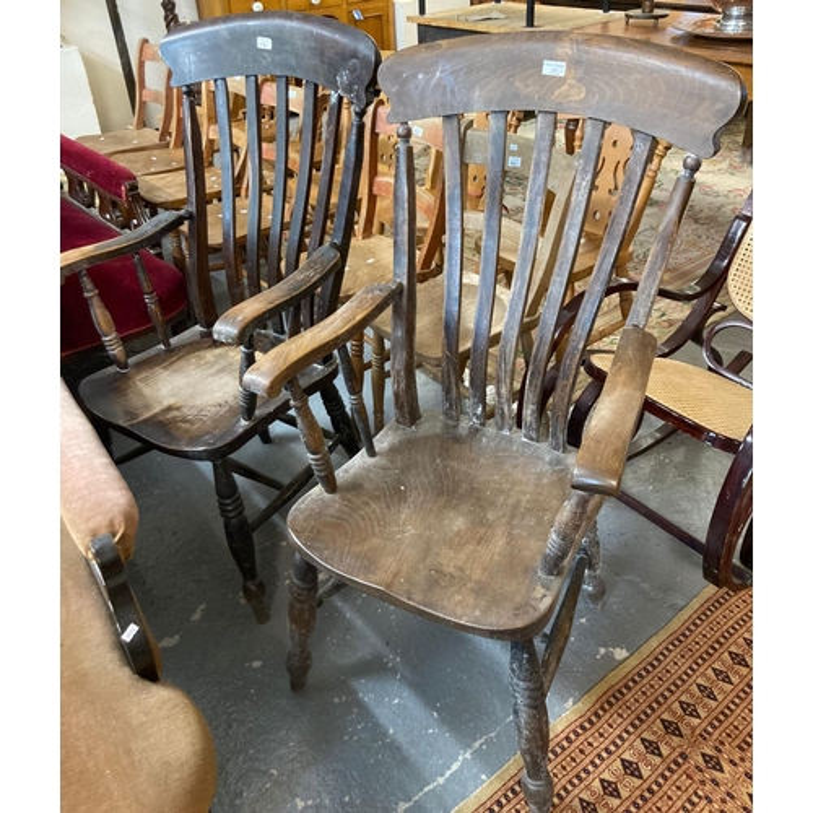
- Please report the distance between the lens and the vertical back slat @ <561, 275>. (in cm)
- about 162 centimetres
- Say the depth of the chair backrest @ <548, 93>. (in cm)
- about 155 centimetres
- Straight-line distance, the vertical back slat @ <561, 275> to the chair backrest @ <548, 93>, in cm?
- about 28 centimetres
- which one closer to camera, the point at <204, 67> or the point at <299, 524>?
- the point at <299, 524>
- Determine whether the point at <610, 473> is positioned at a distance of less than 70 centimetres from the camera. Yes or no?
- no
- From the camera, how far is the point at <612, 467>, in cm?
- about 131 centimetres
- How distant is the point at <204, 67> from the point at <299, 524>, in cm?
- about 89 centimetres
